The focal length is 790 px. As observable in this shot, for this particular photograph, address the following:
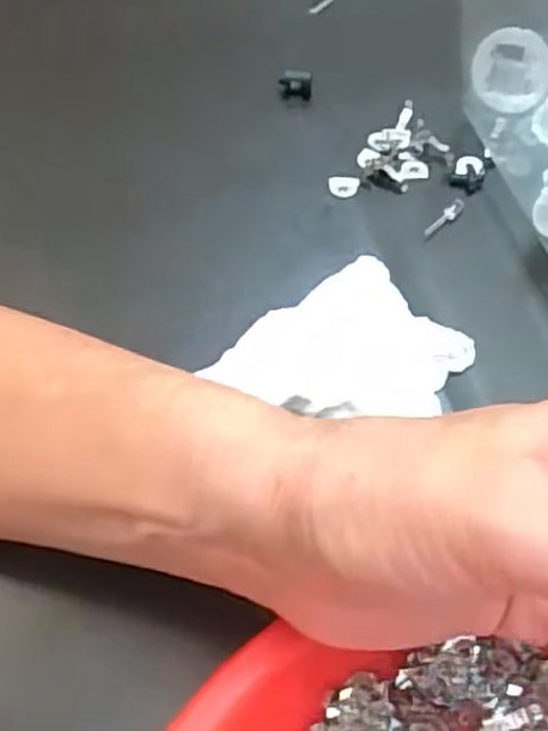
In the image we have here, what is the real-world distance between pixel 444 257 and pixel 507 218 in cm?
3.3

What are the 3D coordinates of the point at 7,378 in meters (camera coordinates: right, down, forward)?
(-0.070, 0.004, 0.224)

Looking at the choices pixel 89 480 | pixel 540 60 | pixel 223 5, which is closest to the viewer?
pixel 89 480

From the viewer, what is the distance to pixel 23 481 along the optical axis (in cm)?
21.6

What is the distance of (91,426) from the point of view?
20.9cm

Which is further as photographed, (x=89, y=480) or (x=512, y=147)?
(x=512, y=147)

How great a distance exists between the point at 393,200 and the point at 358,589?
0.708 feet

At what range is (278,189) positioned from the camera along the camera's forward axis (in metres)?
0.354

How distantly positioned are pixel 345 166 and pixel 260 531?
217 millimetres

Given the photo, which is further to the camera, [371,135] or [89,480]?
[371,135]

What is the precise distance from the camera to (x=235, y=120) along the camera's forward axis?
0.384 metres

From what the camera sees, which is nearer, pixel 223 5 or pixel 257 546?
pixel 257 546

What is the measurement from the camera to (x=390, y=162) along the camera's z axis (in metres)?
0.349

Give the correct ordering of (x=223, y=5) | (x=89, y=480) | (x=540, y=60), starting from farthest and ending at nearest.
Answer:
(x=223, y=5) → (x=540, y=60) → (x=89, y=480)

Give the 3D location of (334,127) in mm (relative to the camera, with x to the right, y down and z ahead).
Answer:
(29, -109, 372)

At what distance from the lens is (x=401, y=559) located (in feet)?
0.492

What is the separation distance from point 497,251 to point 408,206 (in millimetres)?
44

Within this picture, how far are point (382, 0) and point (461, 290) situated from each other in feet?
0.633

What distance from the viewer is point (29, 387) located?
22.1 cm

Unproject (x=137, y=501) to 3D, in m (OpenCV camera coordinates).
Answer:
(-0.033, 0.034, 0.199)

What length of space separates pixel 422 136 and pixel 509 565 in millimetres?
260

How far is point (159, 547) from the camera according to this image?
0.664 ft

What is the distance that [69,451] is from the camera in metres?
0.211
